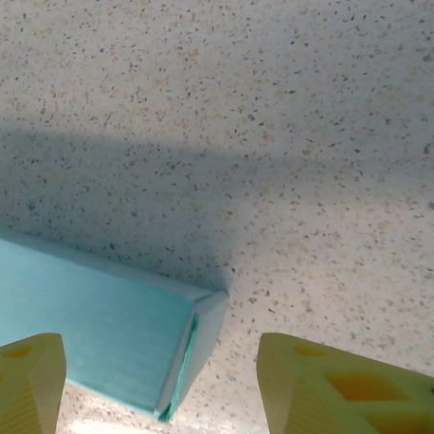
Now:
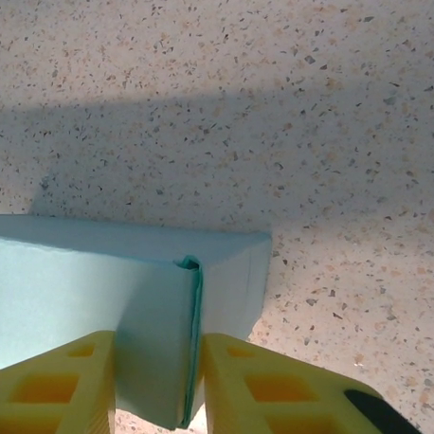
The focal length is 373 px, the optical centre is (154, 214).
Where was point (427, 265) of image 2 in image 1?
[332, 271]
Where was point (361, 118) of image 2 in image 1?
[287, 163]
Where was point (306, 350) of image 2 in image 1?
[249, 337]
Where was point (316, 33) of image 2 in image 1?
[256, 98]
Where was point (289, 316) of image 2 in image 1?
[236, 312]
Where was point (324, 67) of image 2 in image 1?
[261, 124]
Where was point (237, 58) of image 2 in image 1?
[197, 111]
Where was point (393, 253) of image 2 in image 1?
[309, 263]
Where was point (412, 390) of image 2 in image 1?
hidden
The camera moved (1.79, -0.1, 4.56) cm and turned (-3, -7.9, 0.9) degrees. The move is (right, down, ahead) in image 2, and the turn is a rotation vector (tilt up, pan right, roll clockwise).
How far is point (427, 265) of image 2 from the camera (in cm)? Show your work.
Match in image 1: (332, 271)
Lens distortion: small
Without the rotation = (332, 271) rotated by (3, 7.9, -0.9) degrees = (399, 251)
Disparity in x = 399 − 427 = -28 px
Pixels from centre = 399 − 154 = 245 px
Depth = (focal length × move right − pixels from centre × move ahead) / disparity = (373 × 1.79 − 245 × 4.56) / (-28) = (667.67 − 1117.2) / (-28) = -449.53 / (-28) = 16.1 cm
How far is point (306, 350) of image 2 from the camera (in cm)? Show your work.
Match in image 1: (249, 337)
Lens distortion: small
Without the rotation = (249, 337) rotated by (3, 7.9, -0.9) degrees = (306, 319)
Disparity in y = 319 − 350 = -31 px
Pixels from centre = 319 − 214 = 105 px
Depth = (focal length × move down − pixels from centre × move ahead) / disparity = (373 × (-0.1) − 105 × 4.56) / (-31) = (-37.3 − 478.8) / (-31) = -516.1 / (-31) = 16.6 cm
